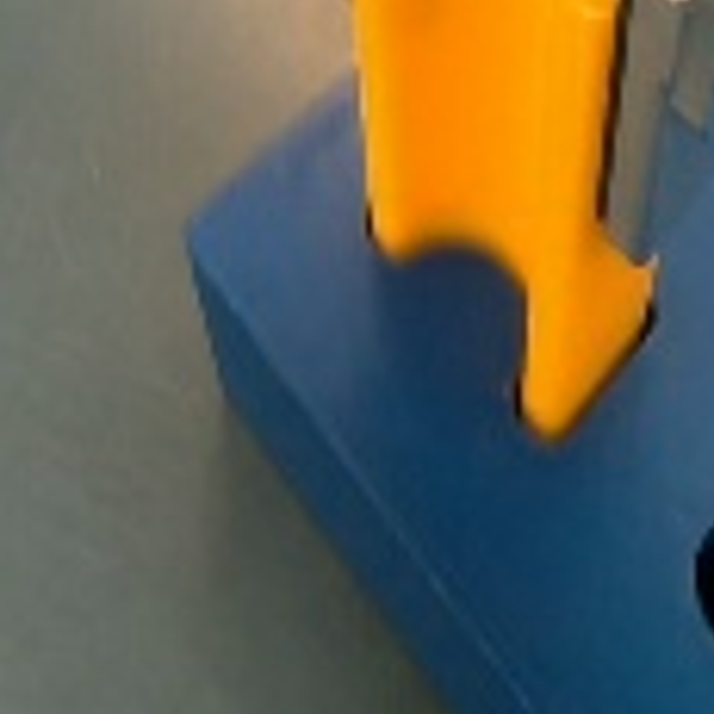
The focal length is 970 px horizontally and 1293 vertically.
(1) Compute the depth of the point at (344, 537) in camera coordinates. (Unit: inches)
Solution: about 7.8 in
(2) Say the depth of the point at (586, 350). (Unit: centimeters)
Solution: about 15.7 cm
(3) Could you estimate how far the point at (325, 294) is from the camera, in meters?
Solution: about 0.178 m
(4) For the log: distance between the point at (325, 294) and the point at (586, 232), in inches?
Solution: about 2.2 in
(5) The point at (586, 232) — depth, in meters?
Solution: about 0.138 m
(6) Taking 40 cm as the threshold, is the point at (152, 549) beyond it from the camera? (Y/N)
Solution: N
